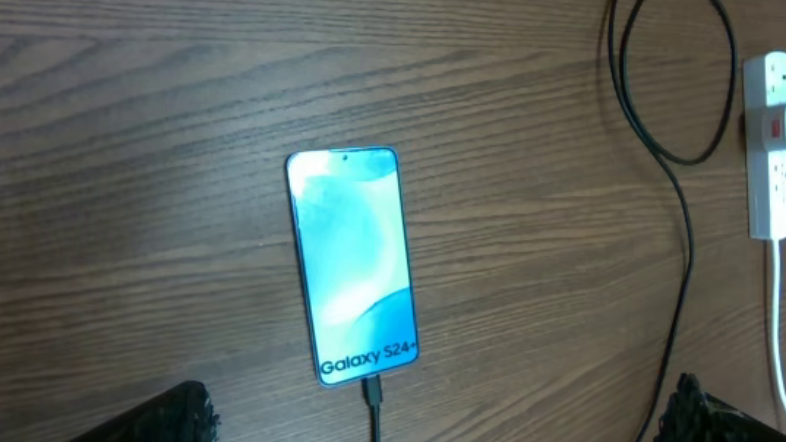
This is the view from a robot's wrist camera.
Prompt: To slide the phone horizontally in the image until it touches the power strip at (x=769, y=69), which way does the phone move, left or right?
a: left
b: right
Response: b

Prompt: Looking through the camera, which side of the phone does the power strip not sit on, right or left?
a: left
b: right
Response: a

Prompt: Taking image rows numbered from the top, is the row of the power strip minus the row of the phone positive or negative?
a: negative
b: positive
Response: a

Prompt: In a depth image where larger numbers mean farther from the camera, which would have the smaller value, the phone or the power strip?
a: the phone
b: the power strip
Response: a

